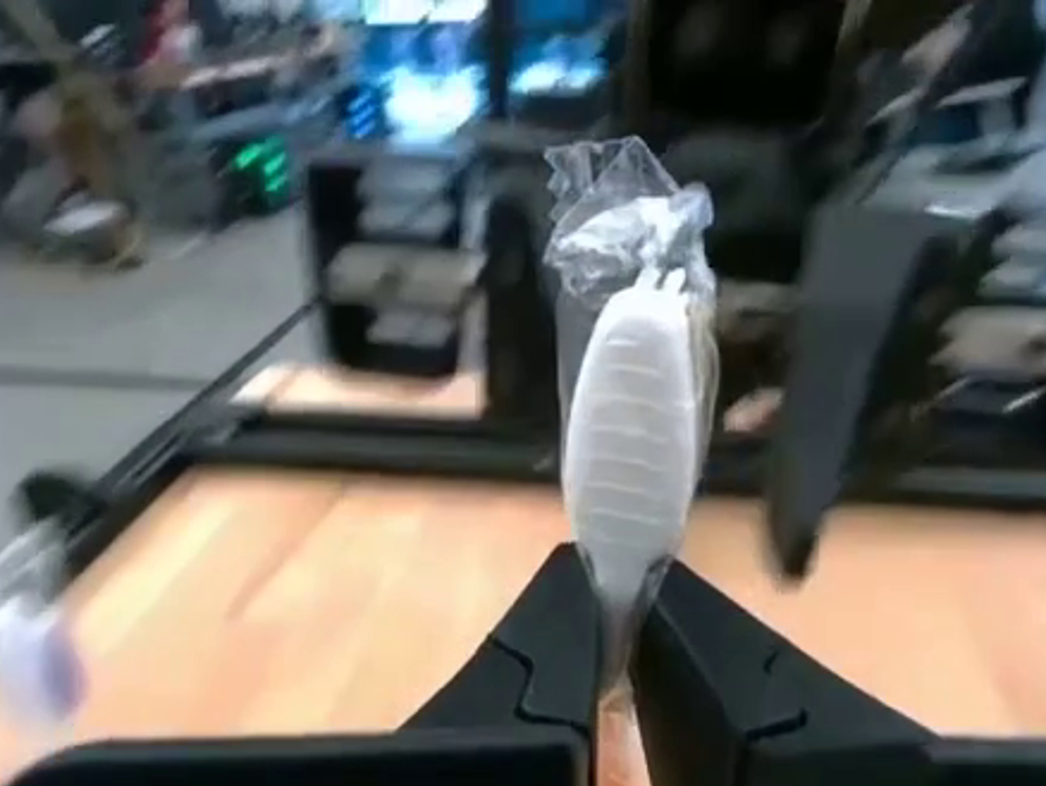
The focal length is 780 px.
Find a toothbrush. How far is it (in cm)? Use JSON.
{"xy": [636, 428], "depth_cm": 8.9}
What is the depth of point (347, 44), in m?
4.563
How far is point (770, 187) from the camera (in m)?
0.168
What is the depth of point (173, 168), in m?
4.212
